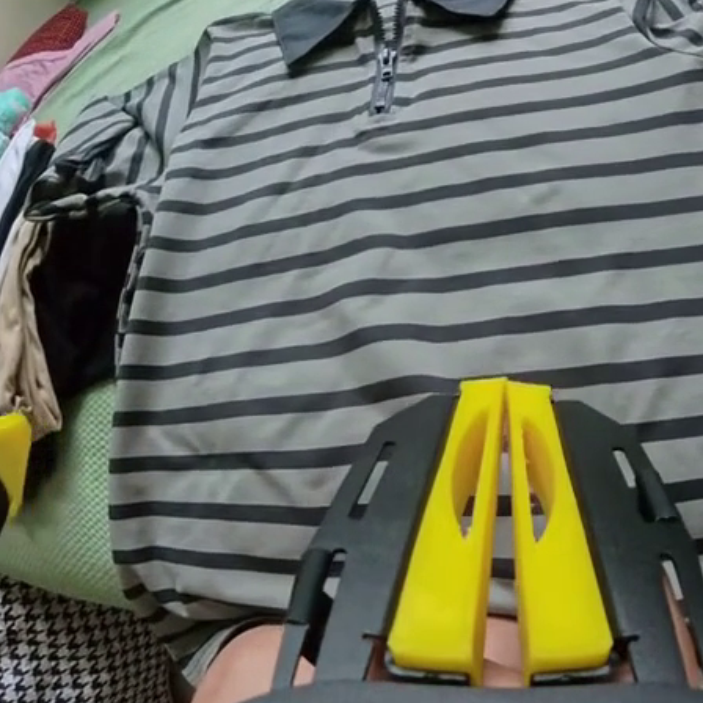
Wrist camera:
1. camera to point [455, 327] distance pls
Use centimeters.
26.4 centimeters
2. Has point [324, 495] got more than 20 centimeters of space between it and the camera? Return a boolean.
True
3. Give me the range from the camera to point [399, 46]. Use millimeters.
369 millimeters
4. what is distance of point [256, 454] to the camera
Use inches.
11.9 inches
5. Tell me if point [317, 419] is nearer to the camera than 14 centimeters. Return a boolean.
False
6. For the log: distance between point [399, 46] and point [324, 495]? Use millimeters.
392 millimeters
